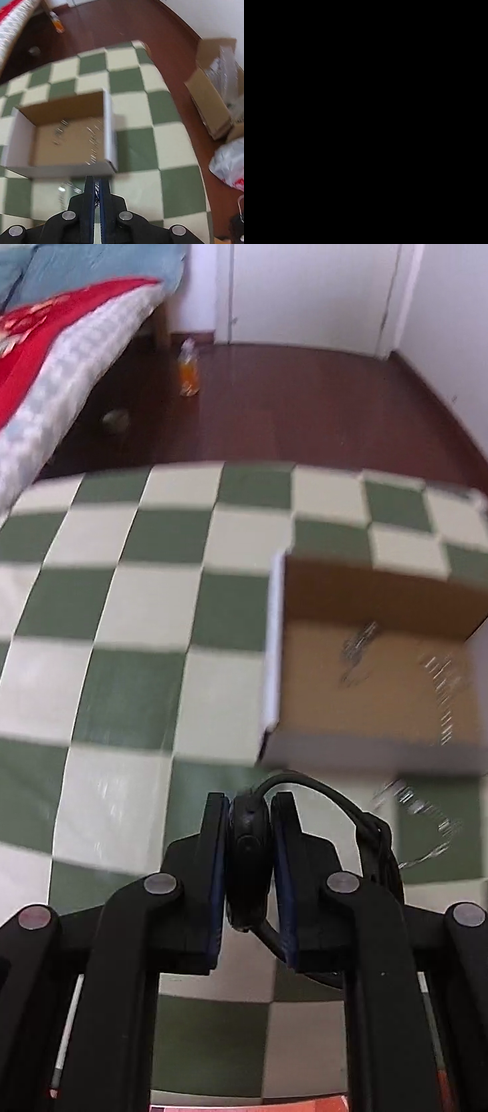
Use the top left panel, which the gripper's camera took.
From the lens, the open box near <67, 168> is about 0.234 meters away.
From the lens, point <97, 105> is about 0.306 meters away.
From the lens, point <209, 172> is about 0.669 meters away.
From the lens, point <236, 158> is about 0.553 meters away.
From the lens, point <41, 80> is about 0.421 meters away.
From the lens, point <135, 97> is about 0.348 meters away.
